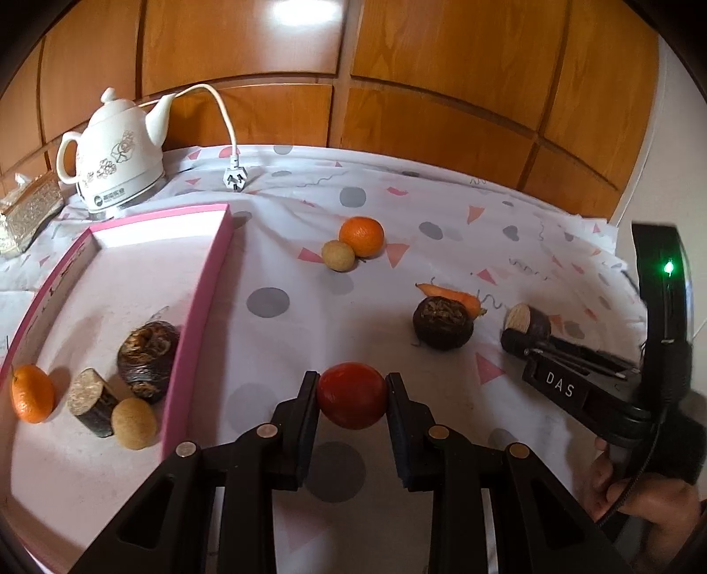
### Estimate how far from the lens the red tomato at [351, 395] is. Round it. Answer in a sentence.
Relative to the camera, the red tomato at [351, 395] sits at a depth of 0.10 metres.

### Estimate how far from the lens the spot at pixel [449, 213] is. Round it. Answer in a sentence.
Relative to the camera, the spot at pixel [449, 213] sits at a depth of 0.32 metres.

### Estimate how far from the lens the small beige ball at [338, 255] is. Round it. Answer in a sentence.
Relative to the camera, the small beige ball at [338, 255] sits at a depth of 0.21 metres.

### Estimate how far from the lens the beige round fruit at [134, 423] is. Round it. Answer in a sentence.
Relative to the camera, the beige round fruit at [134, 423] sits at a depth of 0.09 metres.

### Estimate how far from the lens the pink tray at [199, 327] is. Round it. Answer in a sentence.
Relative to the camera, the pink tray at [199, 327] sits at a depth of 0.15 metres.

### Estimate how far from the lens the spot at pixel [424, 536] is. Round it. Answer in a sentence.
Relative to the camera, the spot at pixel [424, 536] sits at a depth of 0.09 metres.

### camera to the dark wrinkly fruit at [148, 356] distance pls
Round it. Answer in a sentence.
In camera coordinates, the dark wrinkly fruit at [148, 356] has a depth of 0.11 metres.

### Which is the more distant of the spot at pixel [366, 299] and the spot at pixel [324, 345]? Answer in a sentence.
Between the spot at pixel [366, 299] and the spot at pixel [324, 345], the greater distance from the camera belongs to the spot at pixel [366, 299].

